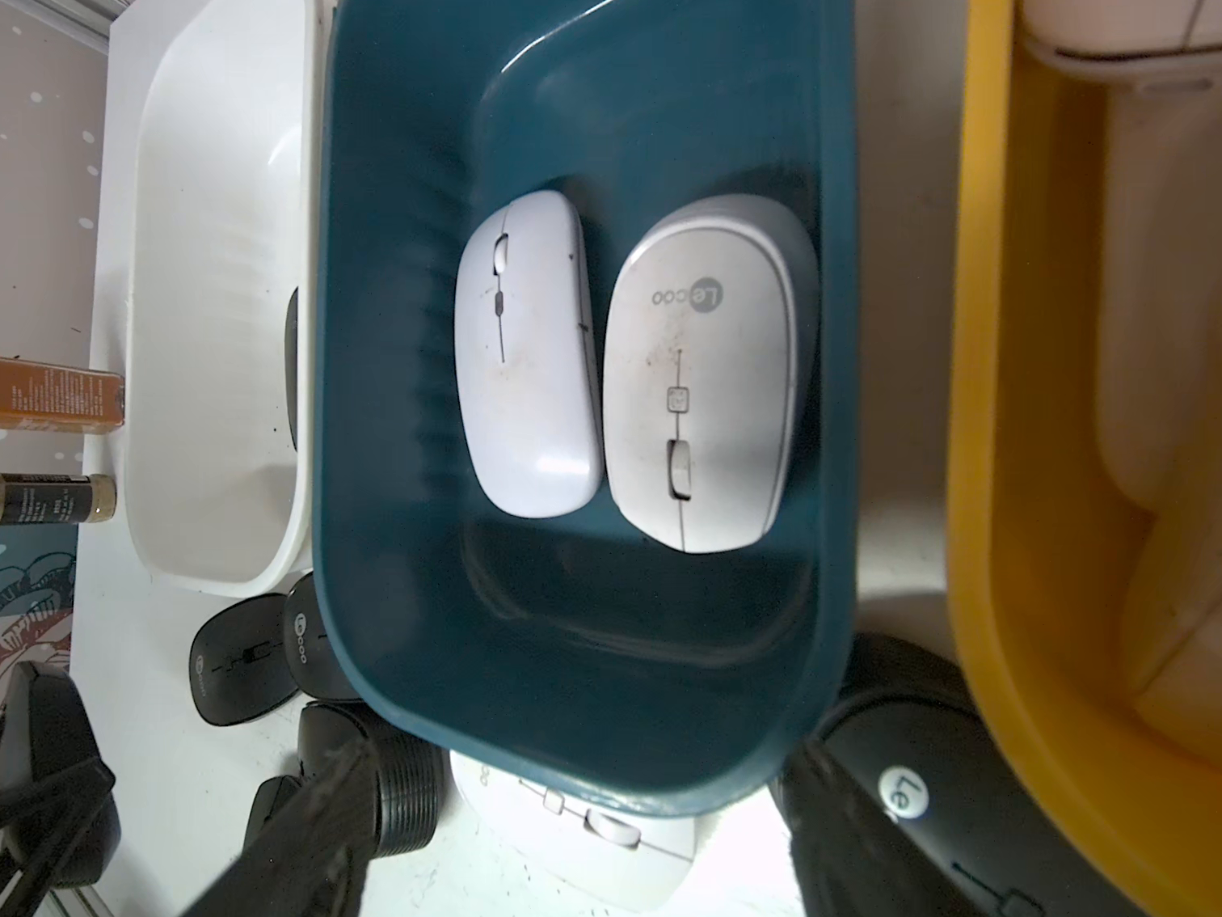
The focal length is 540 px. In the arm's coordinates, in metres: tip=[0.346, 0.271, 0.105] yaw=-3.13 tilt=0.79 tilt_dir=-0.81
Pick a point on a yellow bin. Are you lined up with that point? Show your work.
Yellow bin: pixel (1155, 800)
Where the gripper would land if lowered straight down: (737, 665)
Error right in the image ≈ 0.080 m
Error up in the image ≈ -0.001 m
Image right, in the arm's axes = (cos(yaw), sin(yaw)) = (cos(-3.13), sin(-3.13)) = (-1.000, -0.012)
Image up, in the arm's axes = (-sin(yaw), cos(yaw)) = (0.012, -1.000)
Move = error right × image right + error up × image up = 0.080 × (-1.000, -0.012) + (-0.001) × (0.012, -1.000) = (-0.080, 0.000) m
Target = tip + move = (0.346, 0.271) + (-0.080, 0.000) = (0.266, 0.271) m
Length of the move = √((-0.080)² + 0.000²) = 0.080 m
Lined up (within 0.02 m)? 0.080 ≥ 0.02, so no
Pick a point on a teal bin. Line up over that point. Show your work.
Teal bin: pixel (626, 669)
Where the gripper would land if lowered straight down: (737, 665)
Error right in the image ≈ -0.033 m
Error up in the image ≈ -0.005 m
Image right, in the arm's axes = (cos(yaw), sin(yaw)) = (cos(-3.13), sin(-3.13)) = (-1.000, -0.012)
Image up, in the arm's axes = (-sin(yaw), cos(yaw)) = (0.012, -1.000)
Move = error right × image right + error up × image up = -0.033 × (-1.000, -0.012) + (-0.005) × (0.012, -1.000) = (0.033, 0.005) m
Target = tip + move = (0.346, 0.271) + (0.033, 0.005) = (0.379, 0.276) m
Length of the move = √(0.033² + 0.005²) = 0.033 m
Already lined up (within 0.02 m)? 0.033 ≥ 0.02, so no
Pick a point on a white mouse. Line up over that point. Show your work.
White mouse: pixel (524, 308)
Where the gripper would land if lowered straight down: (737, 665)
Error right in the image ≈ -0.064 m
Error up in the image ≈ 0.107 m
Image right, in the arm's axes = (cos(yaw), sin(yaw)) = (cos(-3.13), sin(-3.13)) = (-1.000, -0.012)
Image up, in the arm's axes = (-sin(yaw), cos(yaw)) = (0.012, -1.000)
Move = error right × image right + error up × image up = -0.064 × (-1.000, -0.012) + 0.107 × (0.012, -1.000) = (0.065, -0.106) m
Target = tip + move = (0.346, 0.271) + (0.065, -0.106) = (0.411, 0.165) m
Length of the move = √(0.065² + (-0.106)²) = 0.124 m
Already lined up (within 0.02 m)? 0.124 ≥ 0.02, so no
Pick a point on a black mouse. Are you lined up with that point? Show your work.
Black mouse: pixel (309, 652)
Where the gripper would land if lowered straight down: (737, 665)
Error right in the image ≈ -0.186 m
Error up in the image ≈ -0.017 m, ignoring height (the point only appears above the landing spot because of the viewpoint)
Image right, in the arm's axes = (cos(yaw), sin(yaw)) = (cos(-3.13), sin(-3.13)) = (-1.000, -0.012)
Image up, in the arm's axes = (-sin(yaw), cos(yaw)) = (0.012, -1.000)
Move = error right × image right + error up × image up = -0.186 × (-1.000, -0.012) + (-0.017) × (0.012, -1.000) = (0.186, 0.019) m
Target = tip + move = (0.346, 0.271) + (0.186, 0.019) = (0.532, 0.290) m
Length of the move = √(0.186² + 0.019²) = 0.187 m
Lined up (within 0.02 m)? 0.187 ≥ 0.02, so no
